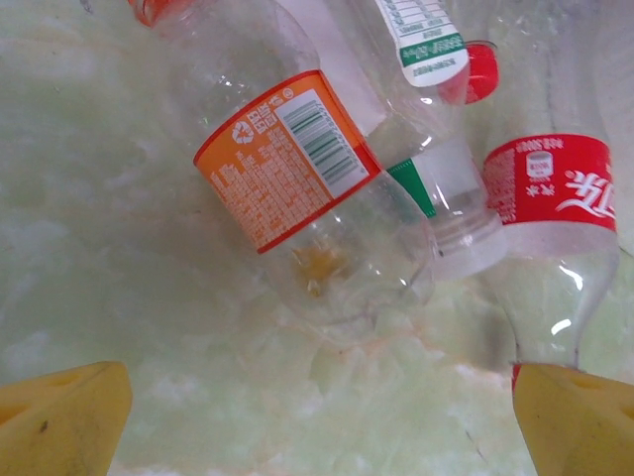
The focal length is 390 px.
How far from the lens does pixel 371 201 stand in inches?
5.02

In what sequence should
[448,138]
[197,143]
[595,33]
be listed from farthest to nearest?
[595,33] → [448,138] → [197,143]

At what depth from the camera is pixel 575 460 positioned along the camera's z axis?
0.242 ft

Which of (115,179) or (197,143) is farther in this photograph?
(115,179)

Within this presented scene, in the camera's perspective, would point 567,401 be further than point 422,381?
No

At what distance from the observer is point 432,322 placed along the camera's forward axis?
0.202 meters

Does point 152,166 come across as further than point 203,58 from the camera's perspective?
Yes

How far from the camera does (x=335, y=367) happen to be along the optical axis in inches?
6.87

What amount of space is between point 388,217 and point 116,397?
9.3 cm

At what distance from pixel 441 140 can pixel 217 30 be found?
0.101 m

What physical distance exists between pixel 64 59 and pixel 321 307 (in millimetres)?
137

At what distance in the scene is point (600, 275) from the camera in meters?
0.184

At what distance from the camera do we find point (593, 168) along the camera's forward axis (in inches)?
7.15

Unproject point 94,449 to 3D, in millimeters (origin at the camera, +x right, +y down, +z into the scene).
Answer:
(-47, 45, 82)

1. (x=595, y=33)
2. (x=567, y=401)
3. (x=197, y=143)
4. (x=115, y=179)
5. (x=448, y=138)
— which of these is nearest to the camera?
(x=567, y=401)

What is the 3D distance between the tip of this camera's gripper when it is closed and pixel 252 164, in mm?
63

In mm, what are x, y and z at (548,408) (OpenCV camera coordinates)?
(49, 36, 82)

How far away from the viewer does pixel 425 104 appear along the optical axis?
163mm

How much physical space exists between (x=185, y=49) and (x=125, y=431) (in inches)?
5.34

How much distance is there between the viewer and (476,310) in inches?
8.50

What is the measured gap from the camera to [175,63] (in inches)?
5.26

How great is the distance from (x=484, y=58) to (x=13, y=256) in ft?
0.708

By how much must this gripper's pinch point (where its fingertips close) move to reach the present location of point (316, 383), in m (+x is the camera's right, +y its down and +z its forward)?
(-0.001, 0.034, 0.074)

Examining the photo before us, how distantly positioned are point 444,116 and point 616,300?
212 mm

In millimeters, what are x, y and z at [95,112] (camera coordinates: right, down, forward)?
(-87, -49, 151)

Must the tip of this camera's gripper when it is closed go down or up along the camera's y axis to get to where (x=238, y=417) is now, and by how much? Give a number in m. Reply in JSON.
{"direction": "down", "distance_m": 0.042}

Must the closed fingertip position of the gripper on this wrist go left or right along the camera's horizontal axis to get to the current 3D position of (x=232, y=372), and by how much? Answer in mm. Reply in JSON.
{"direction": "left", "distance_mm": 35}
